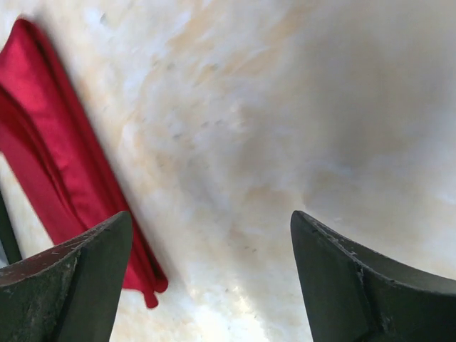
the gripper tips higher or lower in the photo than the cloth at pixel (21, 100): Lower
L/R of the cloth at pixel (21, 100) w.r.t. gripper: Left
